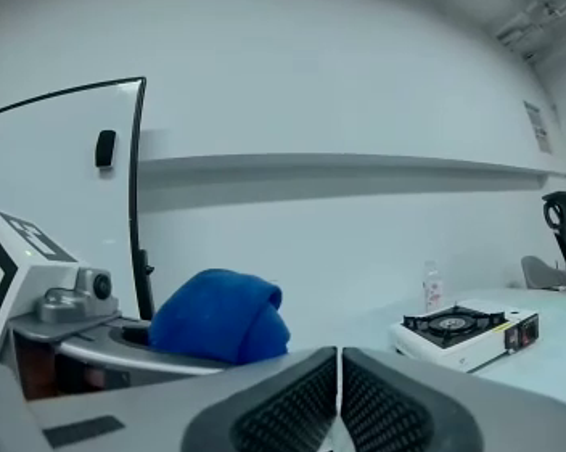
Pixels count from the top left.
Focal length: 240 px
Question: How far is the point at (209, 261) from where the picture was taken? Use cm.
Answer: 98.6 cm

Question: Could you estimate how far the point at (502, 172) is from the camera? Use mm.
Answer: 1392 mm

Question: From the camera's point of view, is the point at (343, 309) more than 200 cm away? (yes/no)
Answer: no

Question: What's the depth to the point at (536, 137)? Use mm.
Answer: 1399 mm

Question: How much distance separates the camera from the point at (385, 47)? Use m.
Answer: 1.130 m

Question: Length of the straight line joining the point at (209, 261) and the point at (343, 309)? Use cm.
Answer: 61.3 cm

